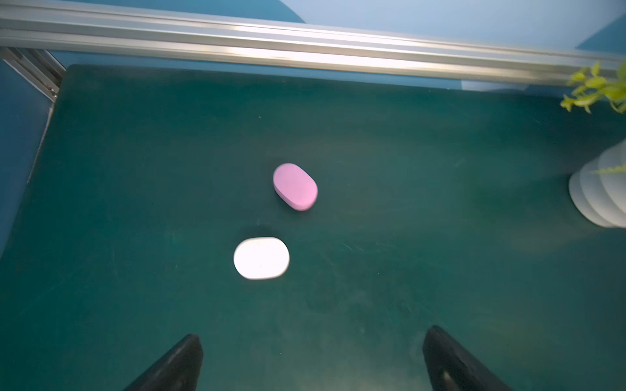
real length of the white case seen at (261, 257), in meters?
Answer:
0.061 m
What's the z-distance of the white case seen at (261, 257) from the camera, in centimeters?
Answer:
24.2 cm
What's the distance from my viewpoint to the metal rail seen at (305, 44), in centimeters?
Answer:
27.4 cm
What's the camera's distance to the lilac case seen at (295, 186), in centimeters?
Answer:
27.0 cm
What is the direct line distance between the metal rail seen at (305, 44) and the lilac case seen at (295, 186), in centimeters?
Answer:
16.7 cm
